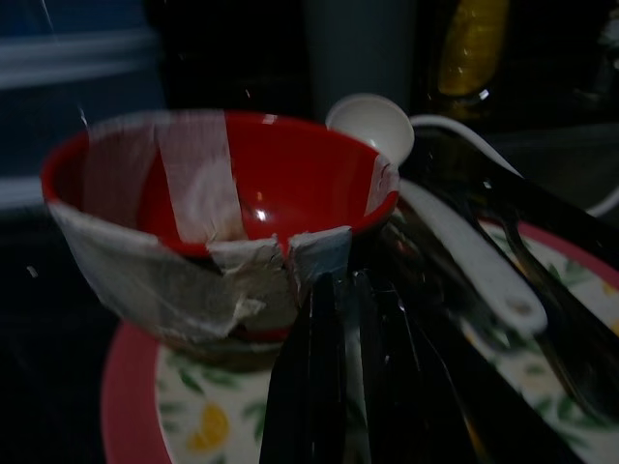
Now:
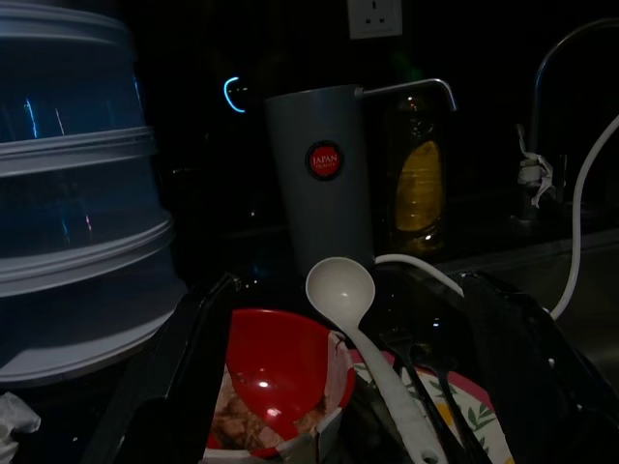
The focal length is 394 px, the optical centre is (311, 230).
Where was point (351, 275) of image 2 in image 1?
[386, 121]
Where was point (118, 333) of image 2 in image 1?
hidden
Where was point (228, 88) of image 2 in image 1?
out of view
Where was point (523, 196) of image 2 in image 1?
[600, 63]
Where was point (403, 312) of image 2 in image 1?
[445, 172]
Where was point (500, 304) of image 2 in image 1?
on the gripper
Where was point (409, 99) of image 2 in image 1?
out of view
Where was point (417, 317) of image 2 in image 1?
[463, 178]
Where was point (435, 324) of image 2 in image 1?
[486, 185]
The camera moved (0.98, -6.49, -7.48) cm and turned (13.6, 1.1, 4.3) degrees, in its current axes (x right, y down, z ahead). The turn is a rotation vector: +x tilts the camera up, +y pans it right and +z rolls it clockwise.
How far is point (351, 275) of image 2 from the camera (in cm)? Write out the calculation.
In image 1: (386, 121)
Lens distortion: small
Without the rotation = (386, 121) rotated by (-13.6, -1.1, -4.3) degrees = (371, 213)
Disparity in y = 213 - 275 = -62 px
Pixels from centre = 213 - 230 = -17 px
Depth = (focal length * move down - pixels from centre * move ahead) / disparity = (394 * (-6.49) - (-17) * (-7.48)) / (-62) = (-2557.06 - 127.16) / (-62) = -2684.22 / (-62) = 43.3 cm
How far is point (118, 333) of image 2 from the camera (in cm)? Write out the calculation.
In image 1: hidden, so can't triangulate
Estimated depth: about 40.4 cm
